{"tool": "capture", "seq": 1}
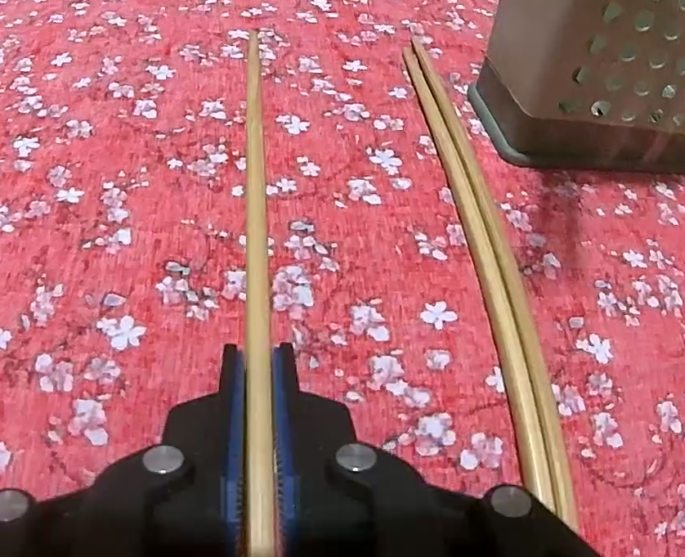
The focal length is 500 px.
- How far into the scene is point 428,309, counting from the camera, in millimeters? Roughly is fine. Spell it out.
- One hundred forty-eight millimetres.
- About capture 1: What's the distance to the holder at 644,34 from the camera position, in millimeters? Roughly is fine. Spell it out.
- One hundred forty-six millimetres.
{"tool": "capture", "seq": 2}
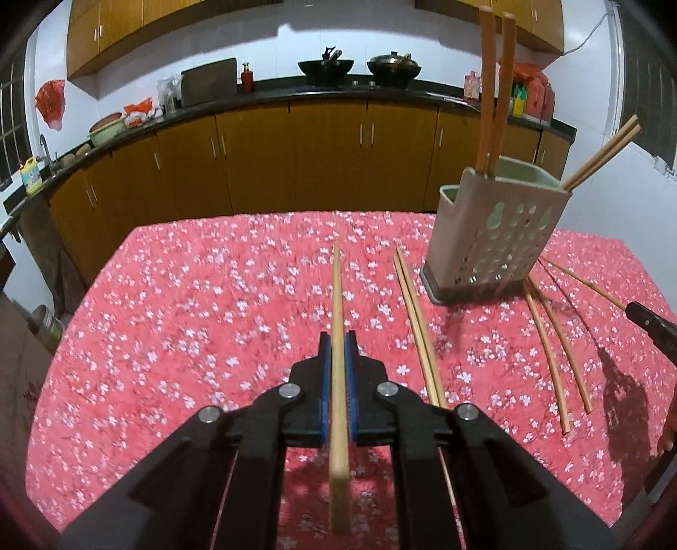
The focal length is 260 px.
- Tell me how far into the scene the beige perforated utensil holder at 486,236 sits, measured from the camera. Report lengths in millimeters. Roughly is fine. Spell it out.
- One hundred ninety-three millimetres.
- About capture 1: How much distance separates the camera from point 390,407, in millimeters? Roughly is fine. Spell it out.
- One hundred twenty-nine millimetres.
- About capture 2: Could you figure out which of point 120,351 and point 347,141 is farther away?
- Point 347,141.
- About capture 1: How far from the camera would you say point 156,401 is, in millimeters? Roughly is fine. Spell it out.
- One hundred nineteen millimetres.
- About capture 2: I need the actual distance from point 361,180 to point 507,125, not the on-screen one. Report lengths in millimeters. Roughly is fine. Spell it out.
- Nine hundred sixty-eight millimetres.
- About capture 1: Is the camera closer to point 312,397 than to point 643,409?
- Yes.
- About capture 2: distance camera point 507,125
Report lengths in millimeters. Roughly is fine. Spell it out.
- One thousand eighty-six millimetres.
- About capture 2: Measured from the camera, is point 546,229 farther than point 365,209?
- No.
